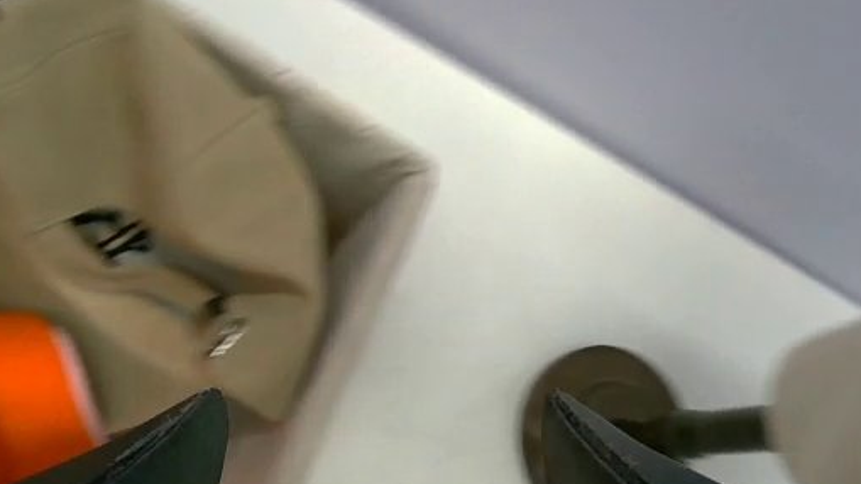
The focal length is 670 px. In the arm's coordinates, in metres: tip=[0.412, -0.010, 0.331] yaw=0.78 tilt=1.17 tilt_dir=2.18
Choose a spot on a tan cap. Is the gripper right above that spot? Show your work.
Tan cap: at (126, 202)
Where the gripper would land: (268, 450)
Error right in the image ~ -0.073 m
Error up in the image ~ 0.120 m
Image right, in the arm's axes = (cos(yaw), sin(yaw)) = (cos(0.78), sin(0.78)) = (0.711, 0.703)
Image up, in the arm's axes = (-sin(yaw), cos(yaw)) = (-0.703, 0.711)
Move = error right * image right + error up * image up = -0.073 * (0.711, 0.703) + 0.120 * (-0.703, 0.711) = (-0.136, 0.034) m
Target = tip + move = (0.412, -0.010) + (-0.136, 0.034) = (0.276, 0.024) m
Length of the move = sqrt((-0.136)**2 + 0.034**2) = 0.140 m
Lined up (within 0.02 m)? 0.140 >= 0.02, so no
